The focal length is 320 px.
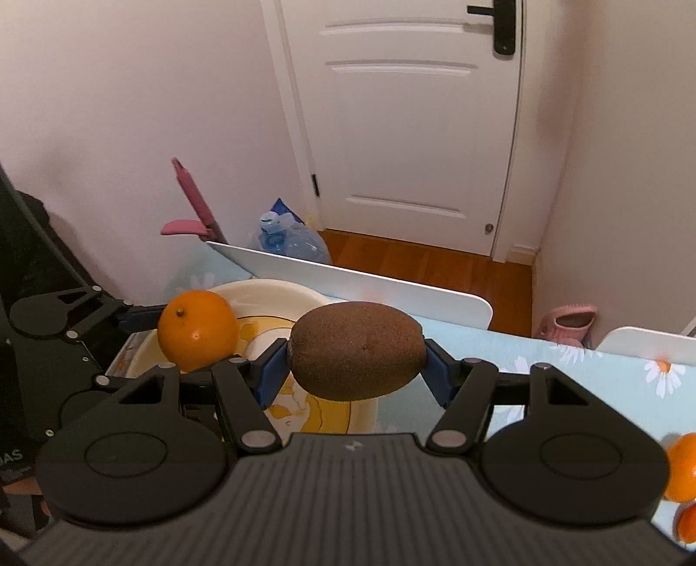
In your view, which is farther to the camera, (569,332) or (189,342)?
(569,332)

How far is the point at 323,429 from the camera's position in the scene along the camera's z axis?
0.673 feet

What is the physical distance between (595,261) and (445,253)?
0.792 m

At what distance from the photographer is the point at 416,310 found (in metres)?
0.261

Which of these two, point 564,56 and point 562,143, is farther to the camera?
point 562,143

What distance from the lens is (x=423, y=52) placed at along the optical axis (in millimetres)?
819

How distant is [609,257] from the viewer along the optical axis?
0.522m

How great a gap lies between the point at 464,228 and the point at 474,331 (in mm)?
1099

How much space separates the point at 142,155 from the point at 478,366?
2.716 feet

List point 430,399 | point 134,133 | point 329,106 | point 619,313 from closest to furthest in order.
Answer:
point 430,399
point 619,313
point 134,133
point 329,106

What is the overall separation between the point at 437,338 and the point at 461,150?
0.949 metres

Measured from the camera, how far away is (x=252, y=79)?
923 millimetres

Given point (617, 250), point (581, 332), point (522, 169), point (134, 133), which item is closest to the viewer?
point (617, 250)

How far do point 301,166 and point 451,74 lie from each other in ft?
2.367

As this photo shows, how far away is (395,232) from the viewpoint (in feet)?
4.663

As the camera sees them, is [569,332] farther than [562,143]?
No

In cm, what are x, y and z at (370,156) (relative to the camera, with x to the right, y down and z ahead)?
(7.2, -42.0, 117.4)

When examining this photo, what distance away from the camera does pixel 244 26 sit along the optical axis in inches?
31.29

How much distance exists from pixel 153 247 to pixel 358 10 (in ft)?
3.025

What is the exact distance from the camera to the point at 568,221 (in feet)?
2.723

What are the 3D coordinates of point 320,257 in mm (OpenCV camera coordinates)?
(-89, -31, 941)

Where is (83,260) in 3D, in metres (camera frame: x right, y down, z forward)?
(-0.591, -0.016, 0.534)

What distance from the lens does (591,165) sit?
0.643m
